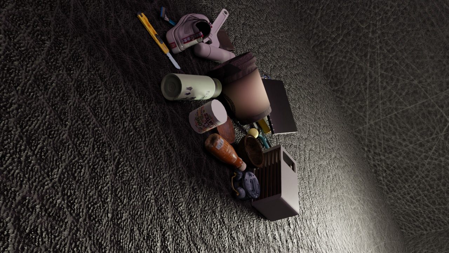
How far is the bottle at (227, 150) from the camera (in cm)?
100.6
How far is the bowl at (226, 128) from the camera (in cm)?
107.6
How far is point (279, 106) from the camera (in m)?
1.29
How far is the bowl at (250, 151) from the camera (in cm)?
112.1
